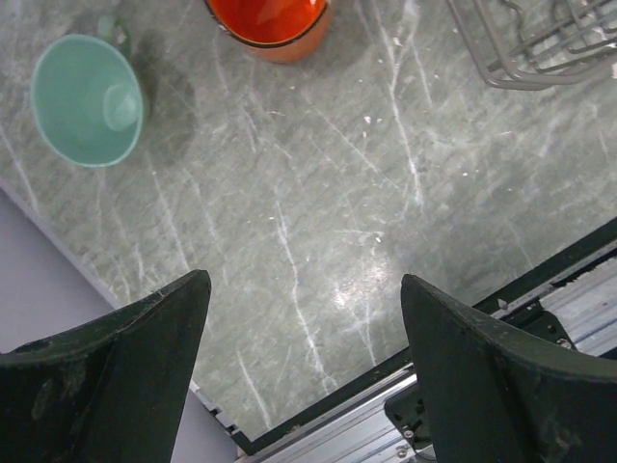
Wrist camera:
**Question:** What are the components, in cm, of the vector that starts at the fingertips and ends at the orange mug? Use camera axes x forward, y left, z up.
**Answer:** [16.5, 2.3, 18.9]

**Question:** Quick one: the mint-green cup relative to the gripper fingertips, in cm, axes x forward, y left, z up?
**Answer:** [17.6, 19.1, 13.5]

